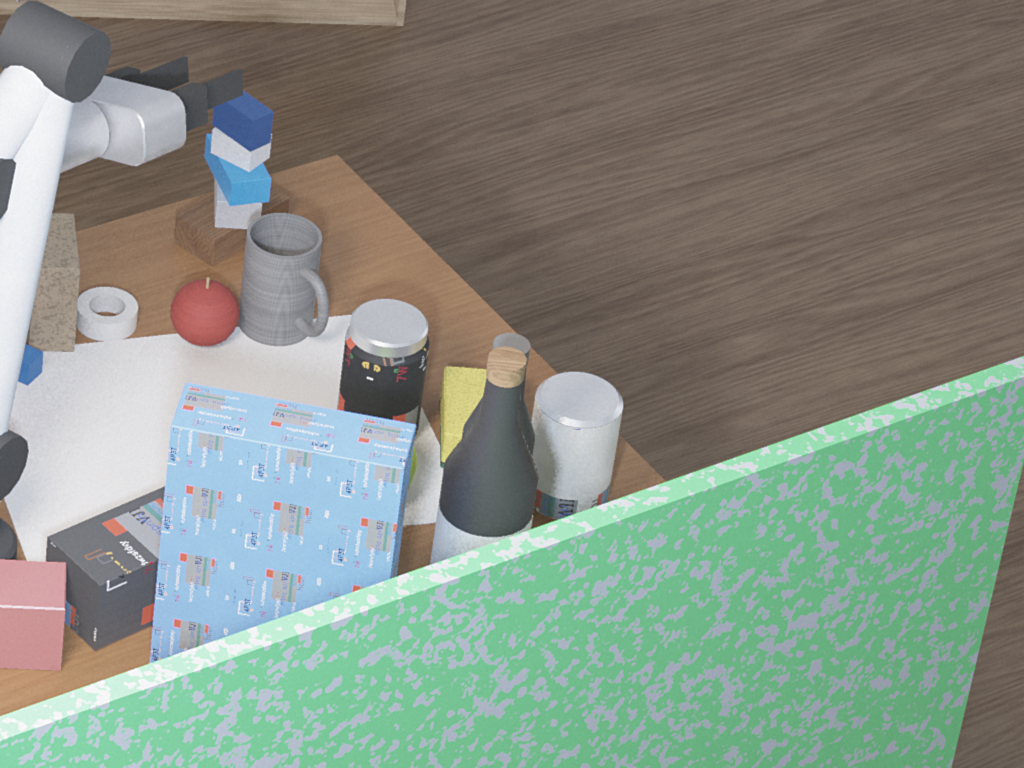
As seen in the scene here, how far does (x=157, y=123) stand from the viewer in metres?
3.646

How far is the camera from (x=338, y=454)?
350.7cm

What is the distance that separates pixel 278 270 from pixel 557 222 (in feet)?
4.279

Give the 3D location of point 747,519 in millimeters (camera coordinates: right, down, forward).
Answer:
(173, 100, 3386)

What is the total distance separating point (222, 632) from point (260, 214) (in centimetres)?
60.7

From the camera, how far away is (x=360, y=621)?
3192 mm

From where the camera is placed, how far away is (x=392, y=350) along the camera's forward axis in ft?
12.754

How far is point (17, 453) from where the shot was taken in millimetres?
3695

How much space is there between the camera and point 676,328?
514.8cm

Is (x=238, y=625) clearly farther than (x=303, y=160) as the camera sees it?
No

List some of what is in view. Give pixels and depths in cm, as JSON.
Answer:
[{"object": "can", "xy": [574, 442], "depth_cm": 385.6}]

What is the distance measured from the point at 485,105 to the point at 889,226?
502mm

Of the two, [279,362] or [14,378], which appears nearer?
[14,378]

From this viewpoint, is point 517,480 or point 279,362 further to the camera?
point 279,362

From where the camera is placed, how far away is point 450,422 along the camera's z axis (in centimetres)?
393.7

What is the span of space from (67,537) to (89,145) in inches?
12.66

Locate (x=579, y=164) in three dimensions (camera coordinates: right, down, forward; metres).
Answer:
(0.079, -0.256, 5.376)

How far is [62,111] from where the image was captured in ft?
11.626
